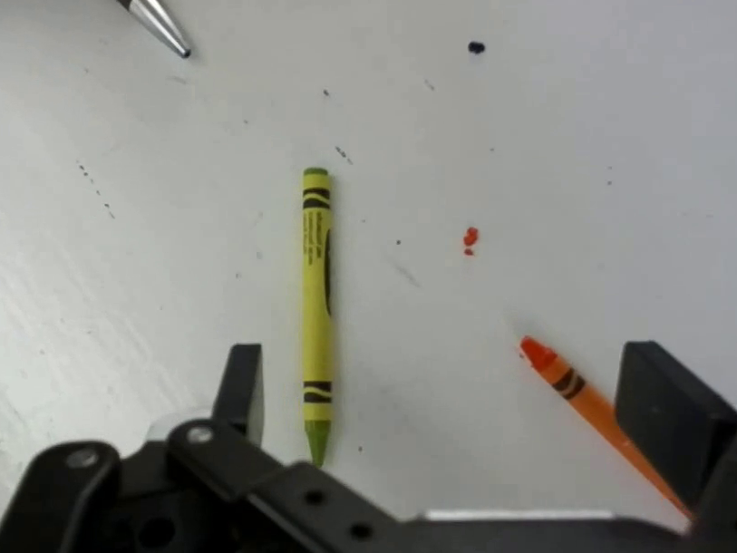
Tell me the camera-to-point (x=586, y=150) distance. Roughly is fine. Around 9 inches.
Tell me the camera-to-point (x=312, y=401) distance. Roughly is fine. Around 8 inches.
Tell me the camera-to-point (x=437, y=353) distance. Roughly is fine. Around 8 inches.
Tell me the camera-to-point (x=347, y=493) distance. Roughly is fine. Around 4 inches.
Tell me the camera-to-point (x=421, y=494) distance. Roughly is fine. Around 8 inches.
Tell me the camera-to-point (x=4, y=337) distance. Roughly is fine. Around 8 inches.
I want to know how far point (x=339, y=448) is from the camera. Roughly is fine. Approximately 8 inches.
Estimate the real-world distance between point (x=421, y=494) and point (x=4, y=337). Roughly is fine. It's about 5 inches.
